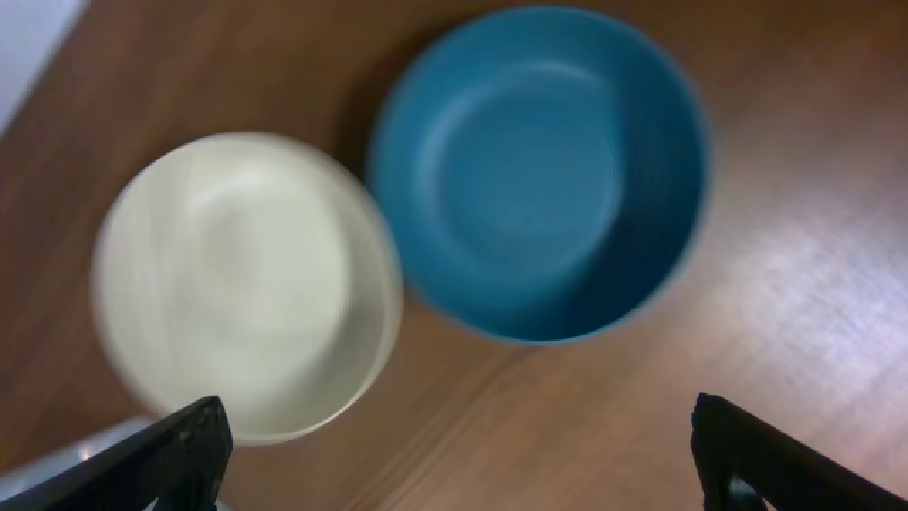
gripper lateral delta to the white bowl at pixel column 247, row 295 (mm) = 155 left
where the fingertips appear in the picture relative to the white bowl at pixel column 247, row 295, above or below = below
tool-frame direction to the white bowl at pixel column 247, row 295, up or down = down
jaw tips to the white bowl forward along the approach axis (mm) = 231
